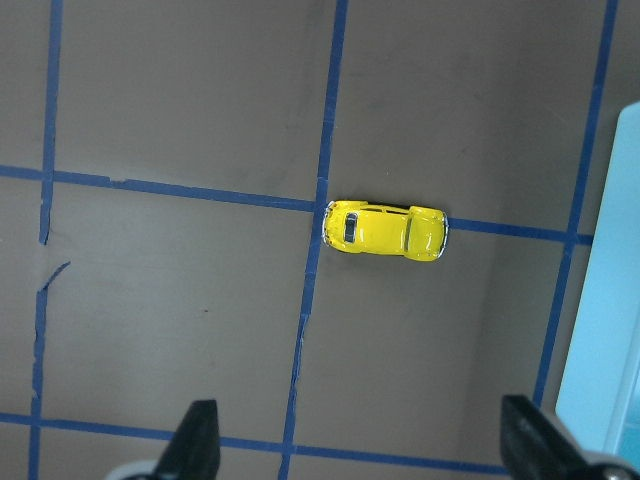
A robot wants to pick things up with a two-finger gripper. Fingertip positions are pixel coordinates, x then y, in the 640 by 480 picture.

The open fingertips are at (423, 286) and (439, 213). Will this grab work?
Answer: No

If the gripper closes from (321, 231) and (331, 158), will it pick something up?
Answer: No

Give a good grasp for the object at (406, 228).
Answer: [[381, 262], [391, 194]]

